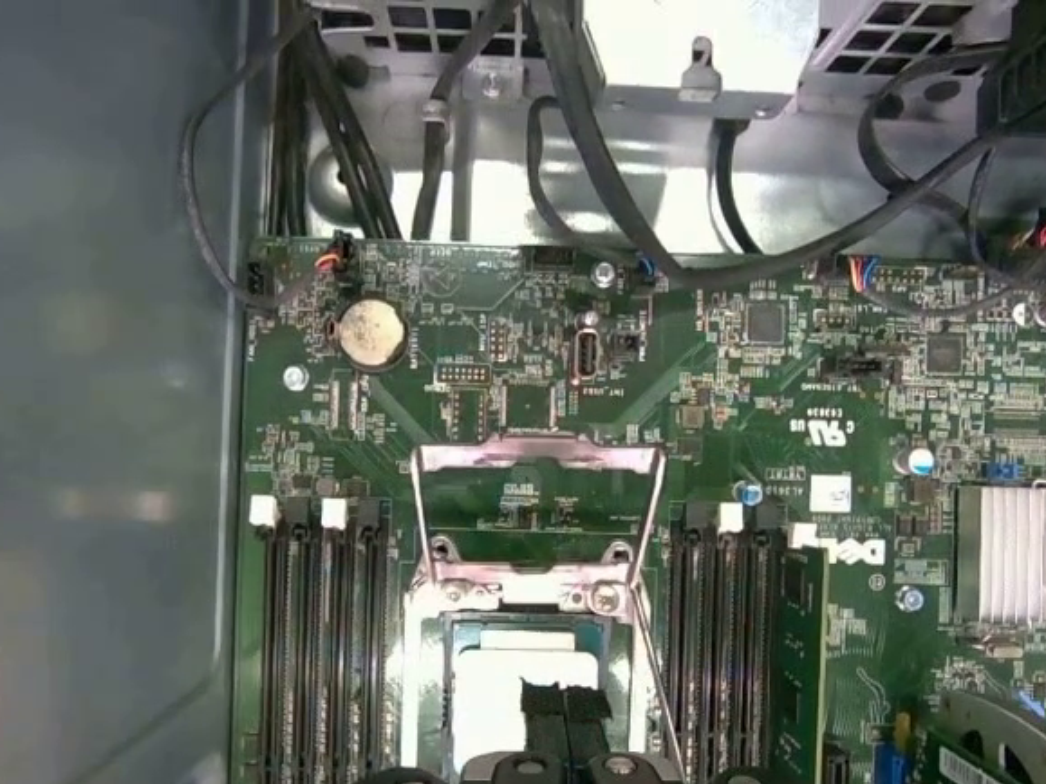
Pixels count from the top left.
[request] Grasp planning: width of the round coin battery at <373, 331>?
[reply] Best guess: 2.0 cm.
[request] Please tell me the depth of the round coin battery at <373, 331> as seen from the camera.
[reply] 21.8 cm, roughly.
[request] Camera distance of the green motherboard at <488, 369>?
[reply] Somewhere near 22.4 cm.
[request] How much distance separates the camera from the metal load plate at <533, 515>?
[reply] Around 22.4 cm.
